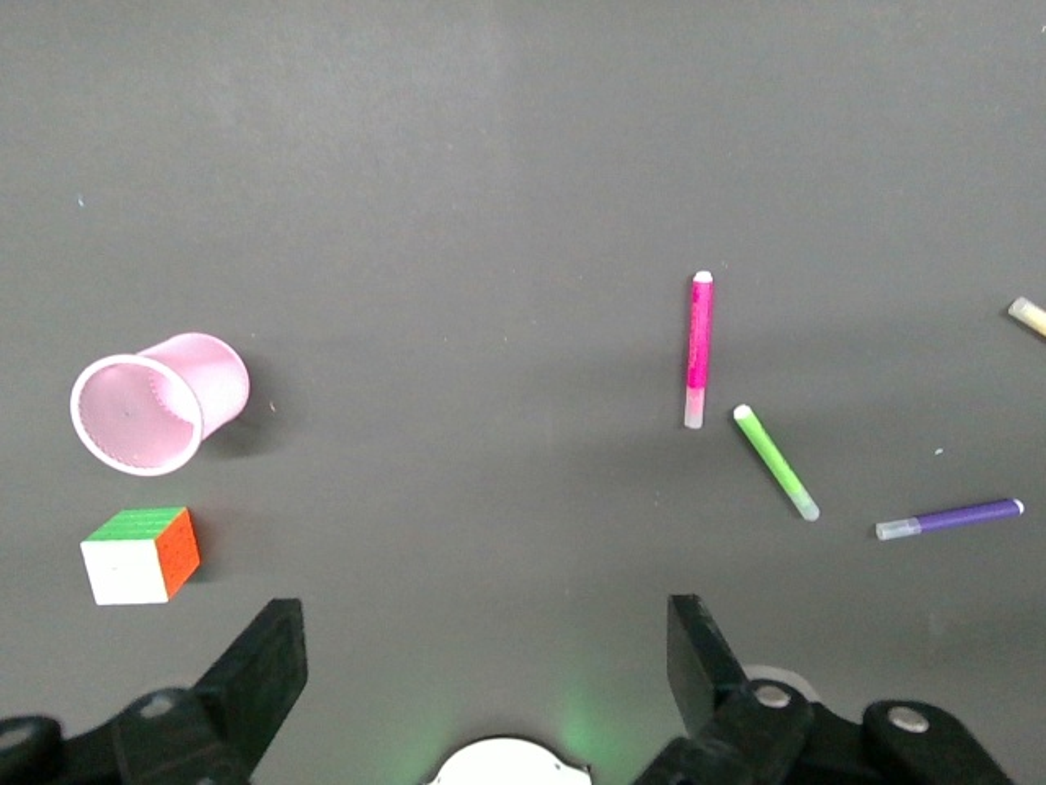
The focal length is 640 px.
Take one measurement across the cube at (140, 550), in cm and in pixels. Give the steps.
Actual span ~ 8.3 cm
Opposite edges: (137, 509), (144, 602)
Apparent span = sqrt((144 - 137)**2 + (602 - 509)**2) = 93 px
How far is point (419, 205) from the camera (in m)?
0.495
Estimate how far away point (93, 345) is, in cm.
52.4
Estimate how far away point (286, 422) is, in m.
0.547
